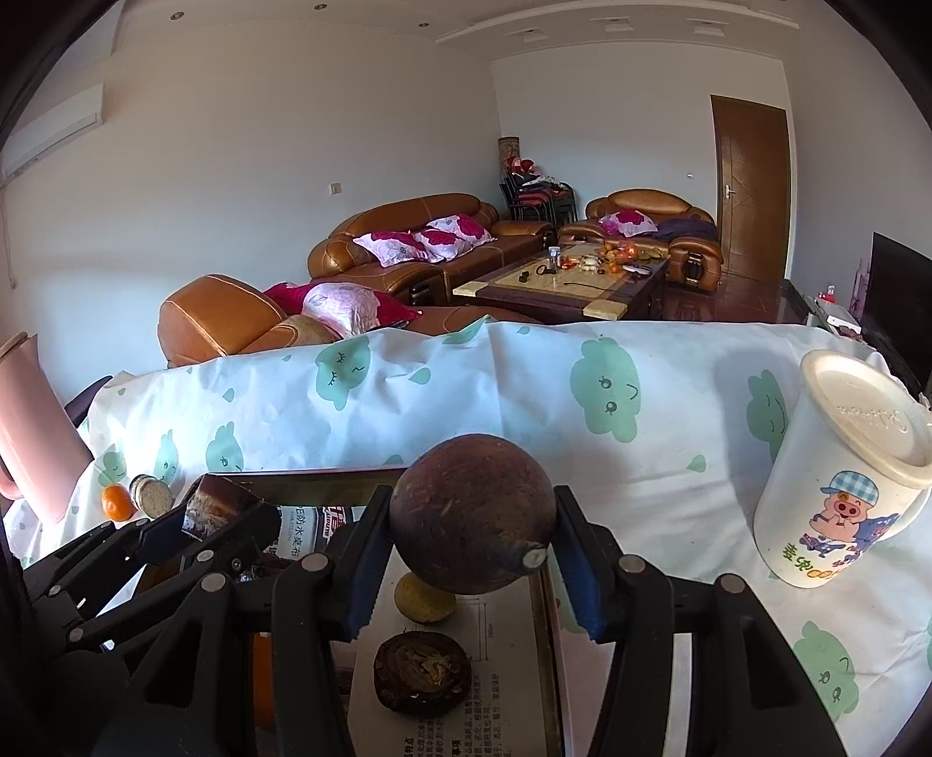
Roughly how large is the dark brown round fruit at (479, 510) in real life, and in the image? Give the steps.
True size ≈ 4.8 cm
Edge pixels: (397, 550), (548, 478)
Size in pixels = √((548 - 397)² + (550 - 478)²) = 167 px
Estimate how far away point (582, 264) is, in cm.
171.9
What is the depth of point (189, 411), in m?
0.251
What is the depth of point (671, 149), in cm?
267.7
